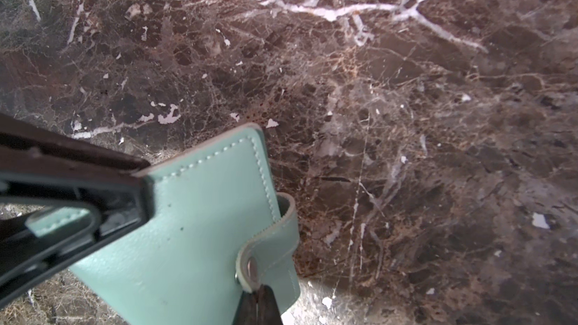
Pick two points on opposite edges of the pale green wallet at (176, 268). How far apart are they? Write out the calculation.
Physical size ≈ 7.0 cm
Endpoints: (120, 314), (274, 191)
Apparent size = √((274 - 120)² + (314 - 191)²) = 197 px
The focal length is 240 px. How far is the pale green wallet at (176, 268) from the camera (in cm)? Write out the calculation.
Depth = focal length · physical size / apparent size = 240 · 7.0 / 197 = 8.5 cm
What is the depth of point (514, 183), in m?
0.123
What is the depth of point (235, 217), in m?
0.086
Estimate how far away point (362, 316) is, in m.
0.138
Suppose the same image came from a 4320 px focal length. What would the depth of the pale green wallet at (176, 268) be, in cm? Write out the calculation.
Depth = focal length · physical size / apparent size = 4320 · 7.0 / 197 = 153.5 cm
